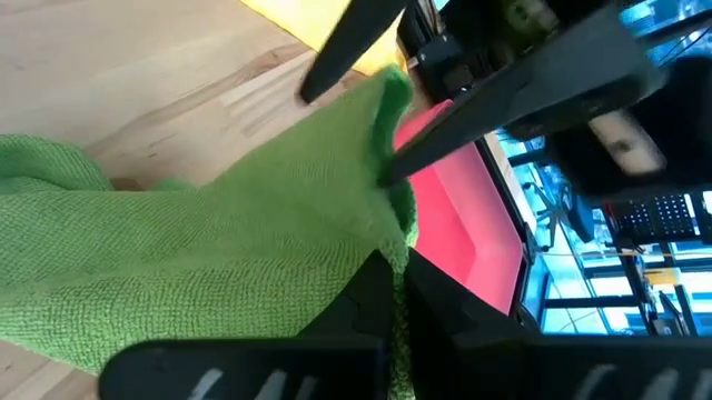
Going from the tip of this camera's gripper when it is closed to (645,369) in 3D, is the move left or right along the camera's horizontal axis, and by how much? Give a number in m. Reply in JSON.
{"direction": "right", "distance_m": 0.018}

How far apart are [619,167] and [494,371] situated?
0.12m

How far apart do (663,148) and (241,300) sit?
5.91 inches

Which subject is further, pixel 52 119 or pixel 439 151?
pixel 52 119

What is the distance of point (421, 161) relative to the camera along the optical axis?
0.384ft

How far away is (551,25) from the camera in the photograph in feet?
0.35

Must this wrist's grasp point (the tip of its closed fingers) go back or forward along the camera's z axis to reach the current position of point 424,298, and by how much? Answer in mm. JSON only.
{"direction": "back", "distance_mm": 36}

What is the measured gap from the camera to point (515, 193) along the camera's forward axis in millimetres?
746

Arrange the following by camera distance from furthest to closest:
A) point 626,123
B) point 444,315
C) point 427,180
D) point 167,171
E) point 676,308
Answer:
point 676,308
point 427,180
point 167,171
point 626,123
point 444,315

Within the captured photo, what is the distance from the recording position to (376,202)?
0.12m

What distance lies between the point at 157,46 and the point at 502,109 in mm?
251

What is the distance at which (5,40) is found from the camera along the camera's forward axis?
0.639 ft

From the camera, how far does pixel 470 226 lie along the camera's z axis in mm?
548

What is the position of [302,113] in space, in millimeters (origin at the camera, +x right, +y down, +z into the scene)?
(-55, -83, 344)

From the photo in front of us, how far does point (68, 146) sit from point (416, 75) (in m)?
0.45

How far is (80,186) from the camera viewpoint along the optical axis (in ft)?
0.65

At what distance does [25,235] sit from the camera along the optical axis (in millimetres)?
165

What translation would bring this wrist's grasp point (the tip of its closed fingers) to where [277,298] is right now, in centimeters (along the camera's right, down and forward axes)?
(-3.5, 1.1, 0.0)

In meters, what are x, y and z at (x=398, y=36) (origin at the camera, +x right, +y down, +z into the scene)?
(0.058, -0.245, 0.535)

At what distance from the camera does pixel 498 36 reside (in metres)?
0.12

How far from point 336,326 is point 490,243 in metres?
0.57

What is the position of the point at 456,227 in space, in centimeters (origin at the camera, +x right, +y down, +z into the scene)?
(13.8, 3.7, 51.7)

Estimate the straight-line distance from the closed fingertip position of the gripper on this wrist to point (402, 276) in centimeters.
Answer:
2.1

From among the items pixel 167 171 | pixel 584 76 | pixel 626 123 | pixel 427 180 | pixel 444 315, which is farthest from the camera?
pixel 427 180

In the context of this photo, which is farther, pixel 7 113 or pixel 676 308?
pixel 676 308

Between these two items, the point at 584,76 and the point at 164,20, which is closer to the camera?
the point at 584,76

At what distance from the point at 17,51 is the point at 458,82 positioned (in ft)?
1.62
